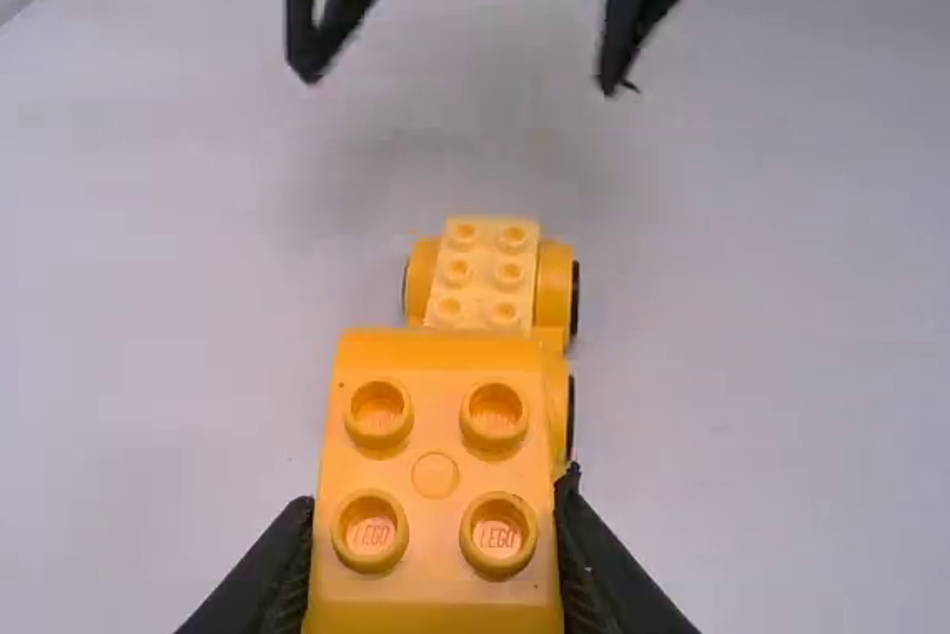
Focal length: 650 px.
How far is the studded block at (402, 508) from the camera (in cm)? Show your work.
Actual span: about 3.2 cm
Edge pixels: (316, 508), (553, 508)
Span in pixels = 553 - 316 = 237 px
Depth = focal length * actual span / span in pixels = 650 * 3.2 / 237 = 8.8 cm
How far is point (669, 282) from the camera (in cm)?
24.9
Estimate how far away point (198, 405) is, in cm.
23.1
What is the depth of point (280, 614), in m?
0.068
